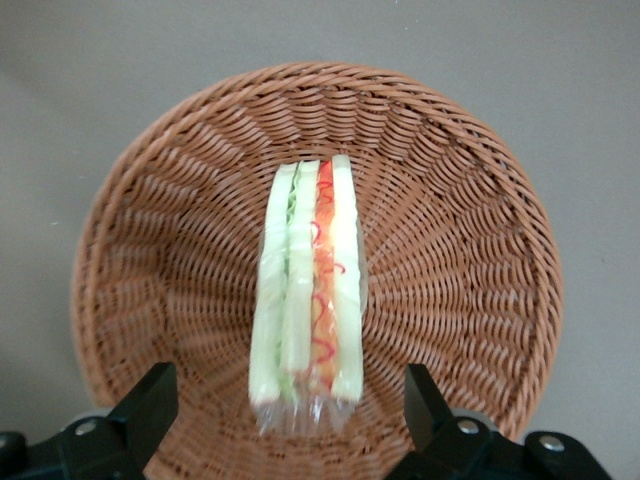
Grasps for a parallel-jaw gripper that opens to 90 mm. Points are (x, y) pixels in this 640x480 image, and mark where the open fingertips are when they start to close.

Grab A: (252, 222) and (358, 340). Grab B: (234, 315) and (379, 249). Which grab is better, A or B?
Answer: B

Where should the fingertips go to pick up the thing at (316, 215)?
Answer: [[236, 275], [377, 275]]

